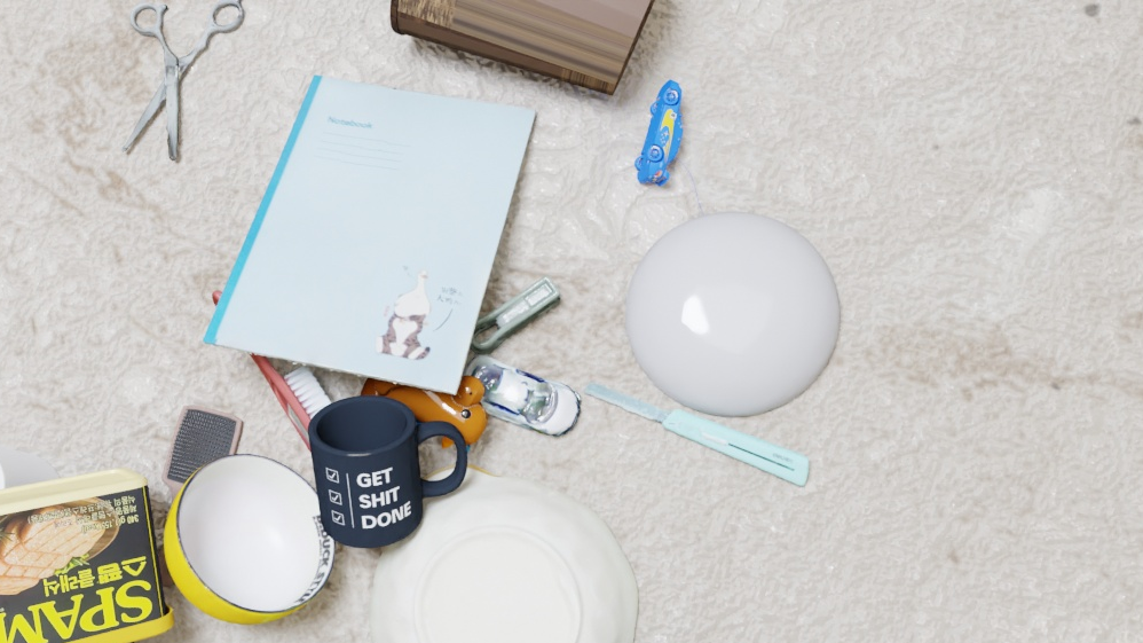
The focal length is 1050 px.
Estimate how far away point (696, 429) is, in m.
0.73
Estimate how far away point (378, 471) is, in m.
0.68
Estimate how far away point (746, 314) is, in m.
0.71
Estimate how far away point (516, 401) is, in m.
0.74
